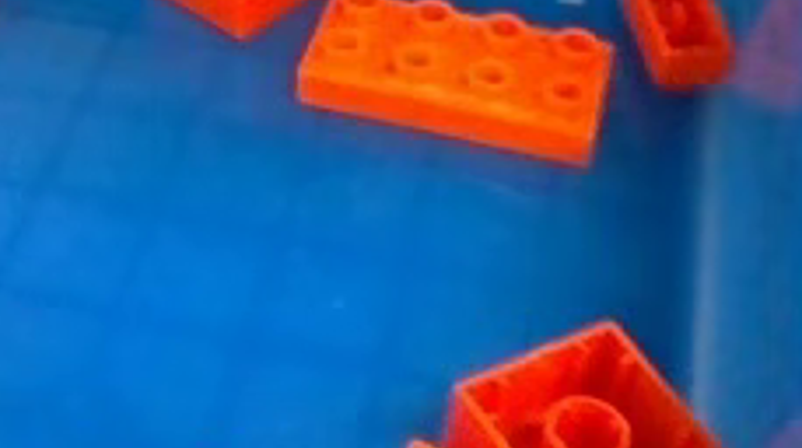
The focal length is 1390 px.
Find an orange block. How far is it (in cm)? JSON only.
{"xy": [513, 85], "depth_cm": 27.6}
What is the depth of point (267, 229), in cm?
26.1
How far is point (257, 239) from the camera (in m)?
0.260
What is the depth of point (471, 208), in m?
0.265
